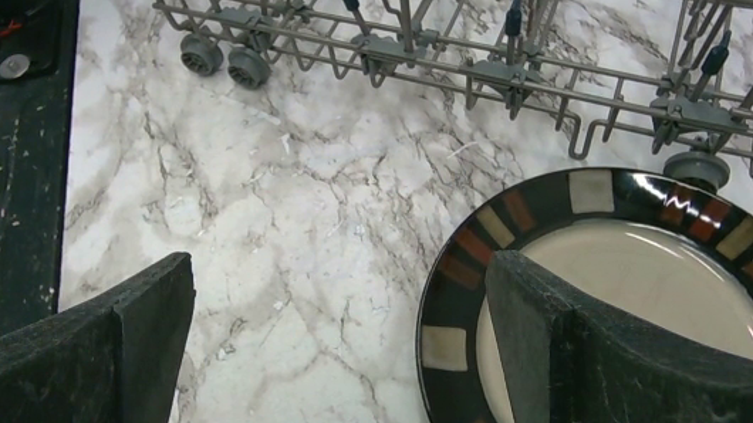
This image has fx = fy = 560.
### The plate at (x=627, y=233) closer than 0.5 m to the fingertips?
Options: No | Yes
Yes

